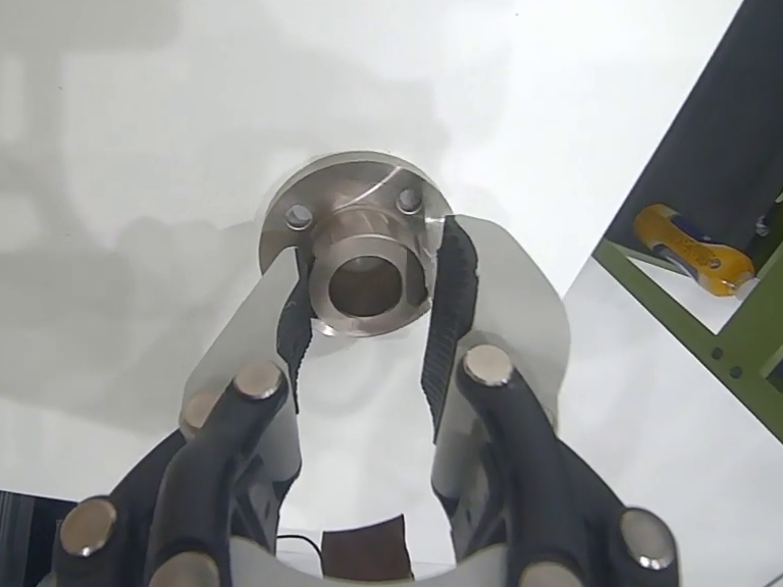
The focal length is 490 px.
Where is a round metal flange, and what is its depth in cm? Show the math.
Position in the image: (364, 217)
Endpoints: (330, 334), (370, 152)
Apparent span = sqrt((370 - 330)**2 + (334 - 152)**2) = 186 px
Real span ~ 4.8 cm
Depth = focal length * real span / apparent span = 490 * 4.8 / 186 = 12.6 cm
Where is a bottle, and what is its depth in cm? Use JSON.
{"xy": [722, 269], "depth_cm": 60.4}
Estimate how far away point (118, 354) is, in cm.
15.1
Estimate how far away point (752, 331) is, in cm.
42.6
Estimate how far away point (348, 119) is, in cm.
12.2
